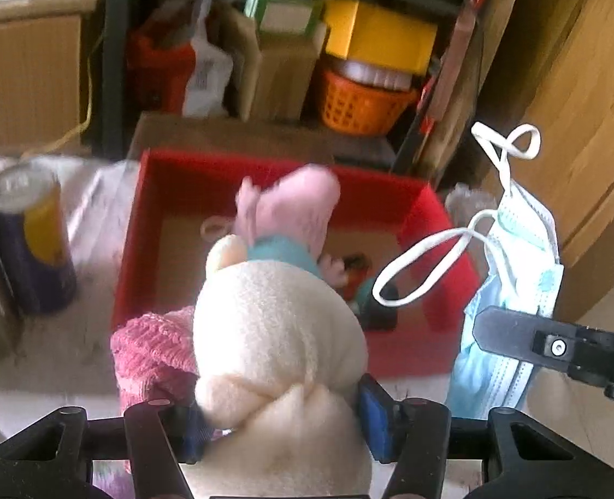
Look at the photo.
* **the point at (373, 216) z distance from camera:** 42.5 centimeters
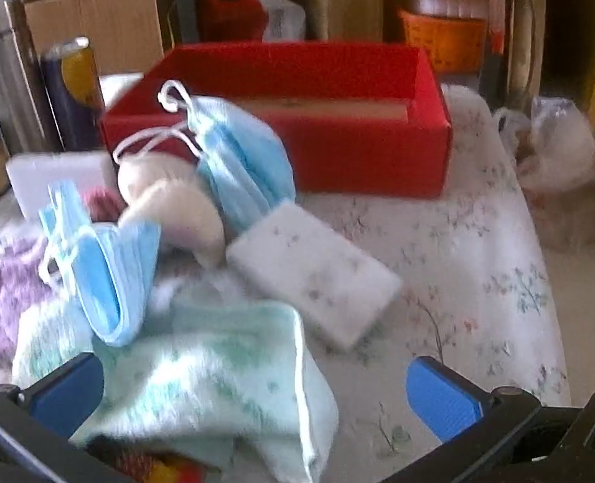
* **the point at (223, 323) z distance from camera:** 25.6 centimeters
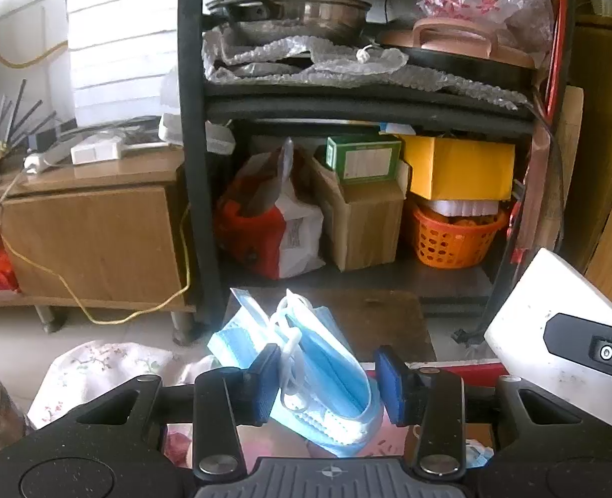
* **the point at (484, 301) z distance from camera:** 69.0 centimeters
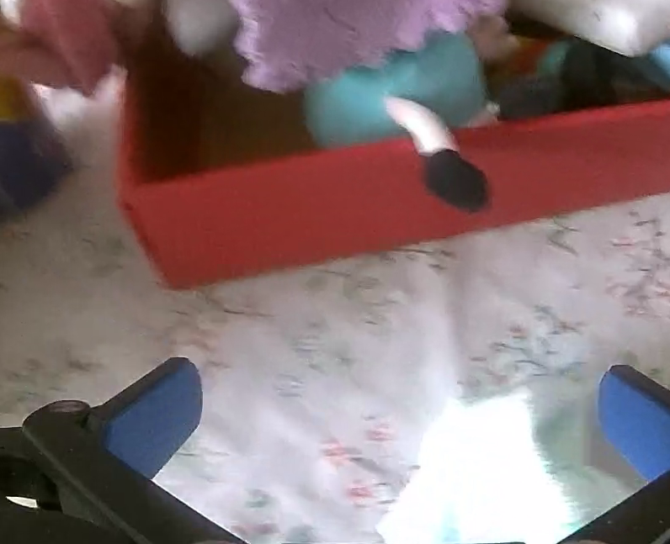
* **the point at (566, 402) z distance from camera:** 22.7 centimeters
